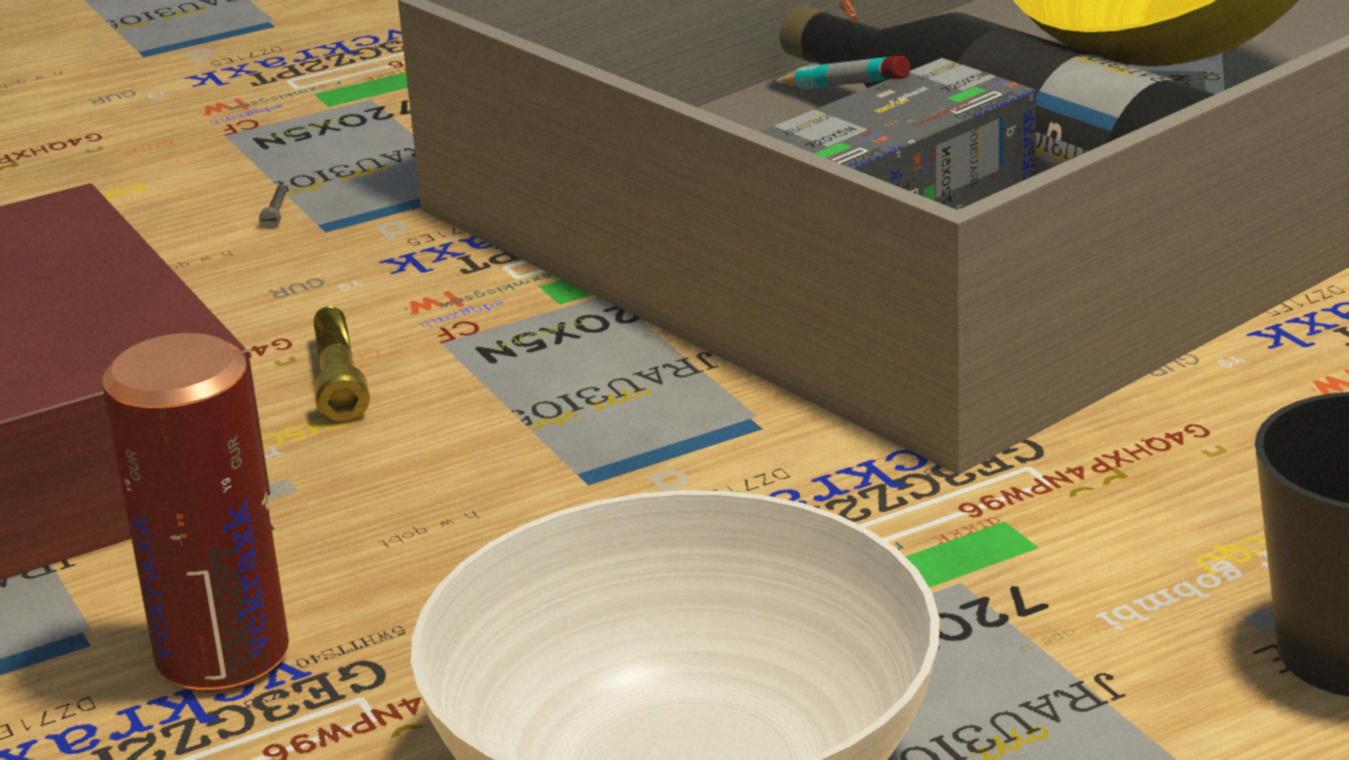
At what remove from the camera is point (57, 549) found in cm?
107.2

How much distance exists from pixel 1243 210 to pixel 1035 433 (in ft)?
0.502

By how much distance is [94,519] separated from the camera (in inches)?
42.34

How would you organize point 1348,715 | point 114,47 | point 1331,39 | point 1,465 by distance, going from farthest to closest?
point 114,47, point 1331,39, point 1,465, point 1348,715

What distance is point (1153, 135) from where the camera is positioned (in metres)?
1.108

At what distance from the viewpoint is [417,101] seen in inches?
52.52

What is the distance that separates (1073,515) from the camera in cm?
106.4

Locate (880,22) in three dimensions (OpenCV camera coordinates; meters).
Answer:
(0.125, -0.218, 1.546)

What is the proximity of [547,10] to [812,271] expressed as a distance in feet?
1.035

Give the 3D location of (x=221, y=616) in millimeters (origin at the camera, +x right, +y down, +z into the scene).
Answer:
(-173, 90, 966)

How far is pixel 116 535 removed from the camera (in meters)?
1.084

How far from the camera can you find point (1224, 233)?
1169mm

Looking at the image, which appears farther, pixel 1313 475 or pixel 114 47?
pixel 114 47

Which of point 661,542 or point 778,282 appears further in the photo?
point 778,282

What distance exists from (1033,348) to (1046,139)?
0.703ft

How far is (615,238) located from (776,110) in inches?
9.93

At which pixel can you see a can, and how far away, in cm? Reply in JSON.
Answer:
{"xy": [198, 510], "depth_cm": 94.2}

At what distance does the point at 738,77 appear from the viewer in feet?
4.862
